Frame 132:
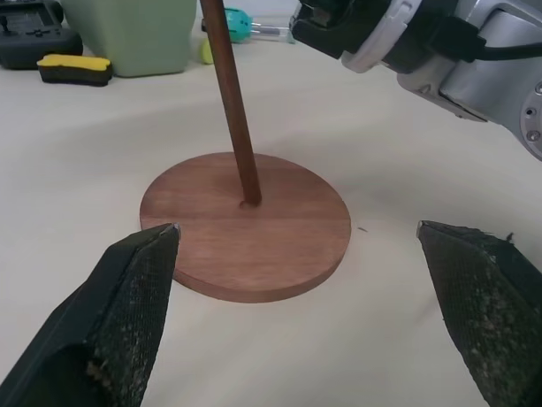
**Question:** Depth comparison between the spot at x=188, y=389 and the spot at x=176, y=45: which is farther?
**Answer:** the spot at x=176, y=45

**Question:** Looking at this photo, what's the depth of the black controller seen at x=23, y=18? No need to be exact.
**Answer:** 0.44m

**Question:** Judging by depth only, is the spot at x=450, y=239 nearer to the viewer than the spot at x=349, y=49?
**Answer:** yes

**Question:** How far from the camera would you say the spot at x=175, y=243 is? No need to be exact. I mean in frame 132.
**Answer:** 0.10m

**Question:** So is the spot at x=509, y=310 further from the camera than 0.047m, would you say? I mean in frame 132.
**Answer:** yes

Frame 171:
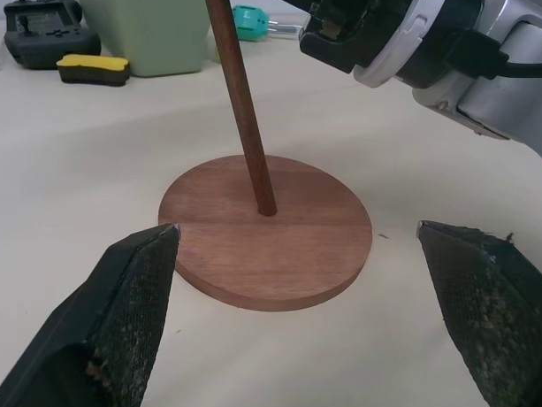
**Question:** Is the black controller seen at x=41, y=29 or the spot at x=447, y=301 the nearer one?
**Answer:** the spot at x=447, y=301

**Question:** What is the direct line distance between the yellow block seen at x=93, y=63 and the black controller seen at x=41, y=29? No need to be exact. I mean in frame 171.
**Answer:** 0.09m

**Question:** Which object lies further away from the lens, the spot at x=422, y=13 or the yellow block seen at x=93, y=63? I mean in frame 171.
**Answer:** the yellow block seen at x=93, y=63

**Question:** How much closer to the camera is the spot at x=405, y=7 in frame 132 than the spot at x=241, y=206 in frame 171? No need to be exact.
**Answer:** 0.08m

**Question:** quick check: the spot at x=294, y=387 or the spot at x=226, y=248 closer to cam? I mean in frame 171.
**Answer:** the spot at x=294, y=387

